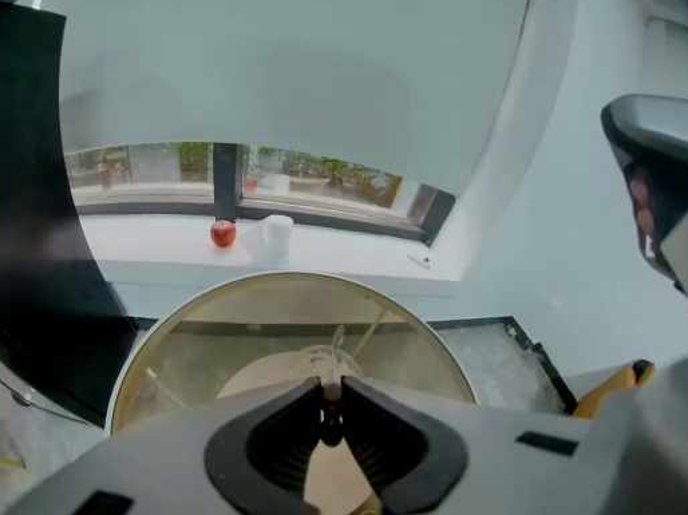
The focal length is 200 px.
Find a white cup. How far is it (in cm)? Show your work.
Location: (276, 233)
Endpoints: (277, 214), (277, 257)
Span in the image = 257 - 214 = 43 px
Physical span ≈ 12.7 cm
Distance = focal length · physical span / span in the image = 200 · 12.7 / 43 = 59.1 cm
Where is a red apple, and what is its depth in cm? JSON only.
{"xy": [221, 233], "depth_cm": 54.4}
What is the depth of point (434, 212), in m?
0.875
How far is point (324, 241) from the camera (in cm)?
73.9
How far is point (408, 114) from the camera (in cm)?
49.4
